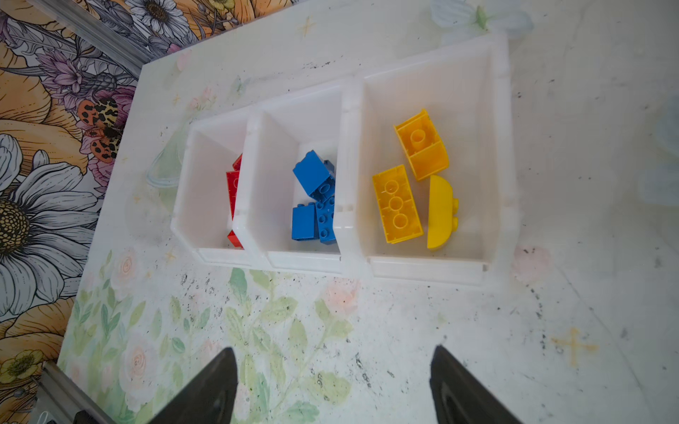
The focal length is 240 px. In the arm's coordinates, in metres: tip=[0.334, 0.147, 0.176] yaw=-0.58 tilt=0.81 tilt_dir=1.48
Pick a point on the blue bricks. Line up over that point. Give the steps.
Blue bricks: pixel (315, 198)
Where the gripper would land: (406, 311)
Error right in the picture ≈ -0.083 m
Error up in the picture ≈ 0.110 m
Picture right, in the arm's axes = (cos(yaw), sin(yaw)) = (cos(-0.58), sin(-0.58)) = (0.836, -0.548)
Picture up, in the arm's axes = (-sin(yaw), cos(yaw)) = (0.548, 0.836)
Move = error right × picture right + error up × picture up = -0.083 × (0.836, -0.548) + 0.110 × (0.548, 0.836) = (-0.009, 0.137) m
Target = tip + move = (0.334, 0.147) + (-0.009, 0.137) = (0.325, 0.284) m
Length of the move = √((-0.009)² + 0.137²) = 0.137 m
Lined up to begin with (within 0.02 m)? 0.137 ≥ 0.02, so no
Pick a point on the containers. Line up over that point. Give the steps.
Containers: pixel (425, 268)
Where the gripper would land: (406, 311)
Error right in the picture ≈ 0.025 m
Error up in the picture ≈ 0.038 m
Picture right, in the arm's axes = (cos(yaw), sin(yaw)) = (cos(-0.58), sin(-0.58)) = (0.836, -0.548)
Picture up, in the arm's axes = (-sin(yaw), cos(yaw)) = (0.548, 0.836)
Move = error right × picture right + error up × picture up = 0.025 × (0.836, -0.548) + 0.038 × (0.548, 0.836) = (0.042, 0.018) m
Target = tip + move = (0.334, 0.147) + (0.042, 0.018) = (0.376, 0.165) m
Length of the move = √(0.042² + 0.018²) = 0.046 m
Lined up to begin with (within 0.02 m)? 0.046 ≥ 0.02, so no
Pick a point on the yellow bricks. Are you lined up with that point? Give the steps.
Yellow bricks: pixel (399, 205)
Where the gripper would land: (406, 311)
Error right in the picture ≈ 0.005 m (measured in the arm's xy plane; from this camera angle, the point appears left of the landing spot)
Error up in the picture ≈ 0.092 m
Picture right, in the arm's axes = (cos(yaw), sin(yaw)) = (cos(-0.58), sin(-0.58)) = (0.836, -0.548)
Picture up, in the arm's axes = (-sin(yaw), cos(yaw)) = (0.548, 0.836)
Move = error right × picture right + error up × picture up = 0.005 × (0.836, -0.548) + 0.092 × (0.548, 0.836) = (0.055, 0.074) m
Target = tip + move = (0.334, 0.147) + (0.055, 0.074) = (0.389, 0.221) m
Length of the move = √(0.055² + 0.074²) = 0.092 m
Lined up (within 0.02 m)? 0.092 ≥ 0.02, so no
